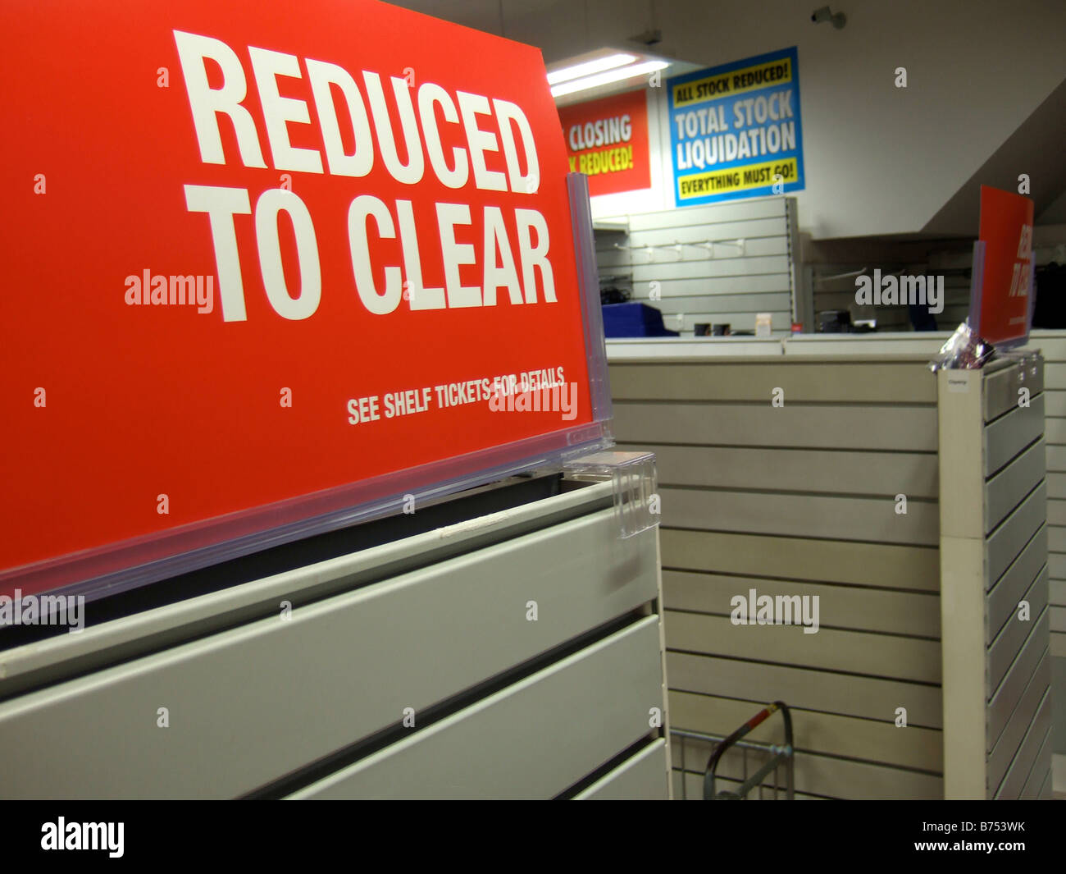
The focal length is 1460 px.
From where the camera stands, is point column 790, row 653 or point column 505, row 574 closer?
Point column 505, row 574.
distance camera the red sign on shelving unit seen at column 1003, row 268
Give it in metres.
3.97 m.
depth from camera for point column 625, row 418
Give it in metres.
4.05 m.
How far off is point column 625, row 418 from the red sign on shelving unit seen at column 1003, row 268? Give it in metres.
1.11 m.
